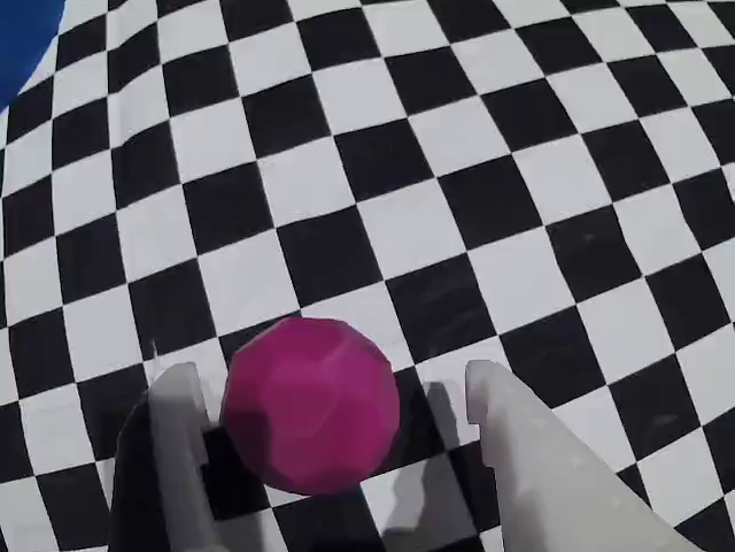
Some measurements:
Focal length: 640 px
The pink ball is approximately 3 centimeters in width.
